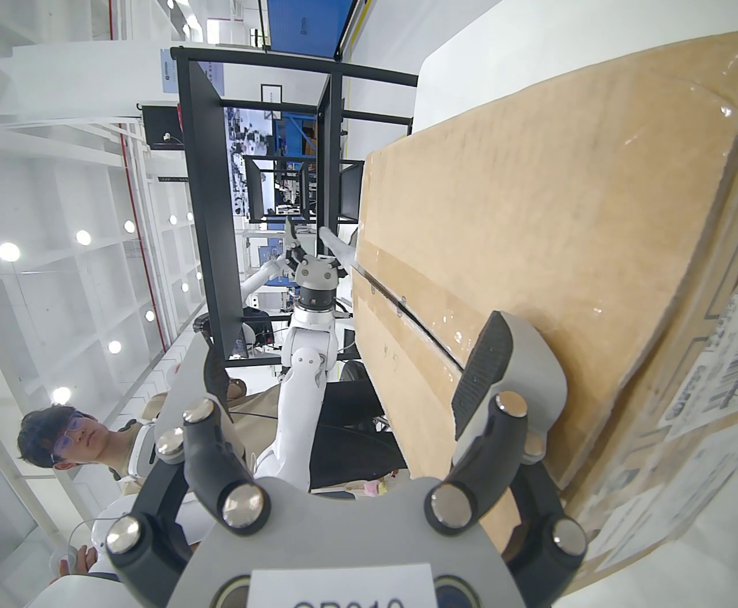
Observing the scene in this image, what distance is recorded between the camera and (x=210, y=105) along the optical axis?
2.319 ft

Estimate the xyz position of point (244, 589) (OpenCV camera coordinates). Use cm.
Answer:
(-2.0, 4.9, 4.5)

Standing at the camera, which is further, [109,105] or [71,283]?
[71,283]

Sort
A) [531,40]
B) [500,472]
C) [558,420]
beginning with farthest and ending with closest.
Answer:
1. [531,40]
2. [558,420]
3. [500,472]

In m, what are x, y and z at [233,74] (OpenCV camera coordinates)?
(-1.271, -2.223, 2.619)

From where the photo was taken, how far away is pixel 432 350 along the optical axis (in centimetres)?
16.9

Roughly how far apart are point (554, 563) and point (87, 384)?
494.1 centimetres

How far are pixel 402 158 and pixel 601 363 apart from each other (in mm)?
182

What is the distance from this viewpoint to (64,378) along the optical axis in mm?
3051

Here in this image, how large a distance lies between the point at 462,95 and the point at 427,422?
451 millimetres

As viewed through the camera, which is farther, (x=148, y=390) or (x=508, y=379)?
(x=148, y=390)

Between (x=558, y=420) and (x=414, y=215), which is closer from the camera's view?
(x=558, y=420)

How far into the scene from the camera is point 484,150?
0.113 metres

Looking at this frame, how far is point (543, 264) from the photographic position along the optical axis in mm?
87

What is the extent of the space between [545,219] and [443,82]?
0.496 m

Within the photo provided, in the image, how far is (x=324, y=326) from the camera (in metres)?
0.496

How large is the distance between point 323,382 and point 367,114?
0.899m

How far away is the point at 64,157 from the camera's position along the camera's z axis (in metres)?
2.986

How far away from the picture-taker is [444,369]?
6.25 inches

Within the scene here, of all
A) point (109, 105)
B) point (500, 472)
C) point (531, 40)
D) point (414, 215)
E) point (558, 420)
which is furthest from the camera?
point (109, 105)

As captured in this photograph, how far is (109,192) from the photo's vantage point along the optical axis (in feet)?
12.443

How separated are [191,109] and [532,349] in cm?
78.7

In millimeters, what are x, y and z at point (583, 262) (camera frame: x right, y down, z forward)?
(60, -10, 73)
